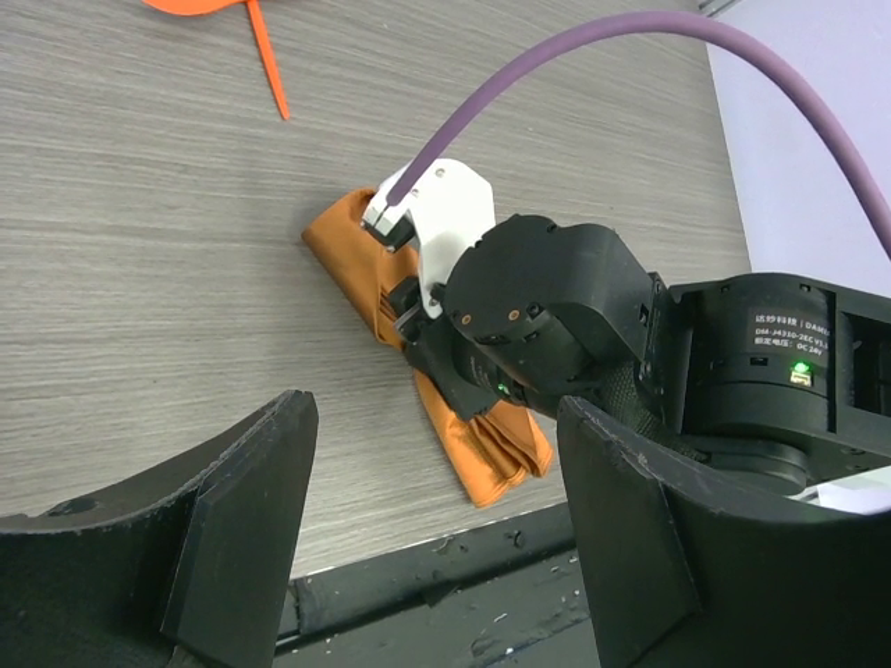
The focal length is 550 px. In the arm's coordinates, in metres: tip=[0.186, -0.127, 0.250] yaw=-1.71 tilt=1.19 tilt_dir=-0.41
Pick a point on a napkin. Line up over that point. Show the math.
Napkin: at (487, 452)
Where the gripper would land: (226, 439)
Error right in the image ≈ 0.191 m
Error up in the image ≈ -0.007 m
Image right, in the arm's axes = (cos(yaw), sin(yaw)) = (cos(-1.71), sin(-1.71)) = (-0.139, -0.990)
Image up, in the arm's axes = (-sin(yaw), cos(yaw)) = (0.990, -0.139)
Move = error right × image right + error up × image up = 0.191 × (-0.139, -0.990) + (-0.007) × (0.990, -0.139) = (-0.033, -0.188) m
New position = tip + move = (0.186, -0.127) + (-0.033, -0.188) = (0.153, -0.315) m
Length of the move = √((-0.033)² + (-0.188)²) = 0.191 m
Lined up already (within 0.02 m)? 0.191 ≥ 0.02, so no
